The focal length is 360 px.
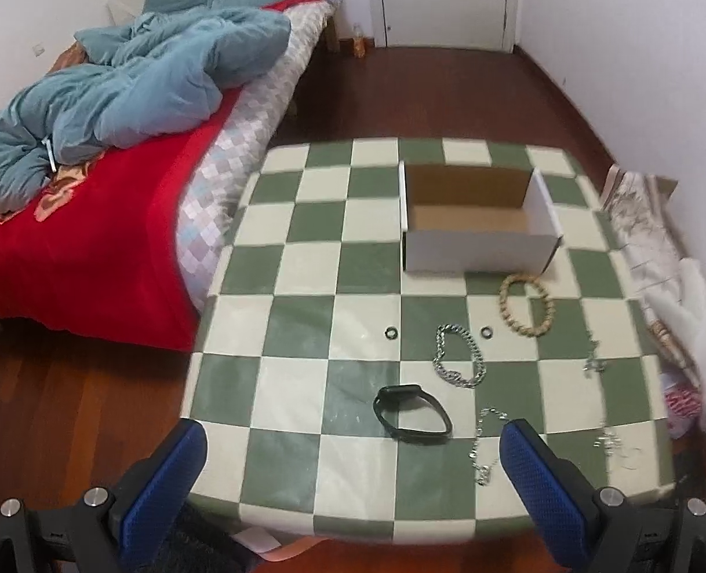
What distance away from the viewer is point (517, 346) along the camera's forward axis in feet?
1.161

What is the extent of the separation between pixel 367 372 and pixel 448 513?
16.6 centimetres

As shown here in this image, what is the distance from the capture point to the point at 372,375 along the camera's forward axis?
0.355 meters

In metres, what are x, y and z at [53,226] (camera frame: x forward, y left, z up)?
(0.522, 0.605, 0.139)

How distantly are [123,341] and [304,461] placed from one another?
0.616 meters

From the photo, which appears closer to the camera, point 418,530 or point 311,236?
point 418,530

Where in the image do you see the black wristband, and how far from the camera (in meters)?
(411, 415), 0.328 meters

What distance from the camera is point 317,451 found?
31.7cm

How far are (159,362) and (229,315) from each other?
62.9 cm

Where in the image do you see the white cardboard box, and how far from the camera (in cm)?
(476,250), 38.0 cm

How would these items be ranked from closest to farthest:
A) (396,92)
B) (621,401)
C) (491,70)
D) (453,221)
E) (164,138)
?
(621,401), (453,221), (164,138), (396,92), (491,70)

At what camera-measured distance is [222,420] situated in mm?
342

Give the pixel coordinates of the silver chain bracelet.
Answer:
[458,356]

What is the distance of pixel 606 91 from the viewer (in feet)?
3.369

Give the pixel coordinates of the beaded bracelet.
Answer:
[526, 304]

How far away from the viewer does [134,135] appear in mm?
584

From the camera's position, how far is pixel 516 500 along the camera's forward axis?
266 millimetres

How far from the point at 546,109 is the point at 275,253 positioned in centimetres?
170.3

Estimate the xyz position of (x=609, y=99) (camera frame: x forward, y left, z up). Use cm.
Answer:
(101.9, -103.8, 79.7)

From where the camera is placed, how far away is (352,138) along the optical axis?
1.362 m

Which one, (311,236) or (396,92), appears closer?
(311,236)

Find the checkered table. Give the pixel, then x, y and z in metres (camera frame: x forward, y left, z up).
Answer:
[290,248], at (0.463, 0.082, 0.051)
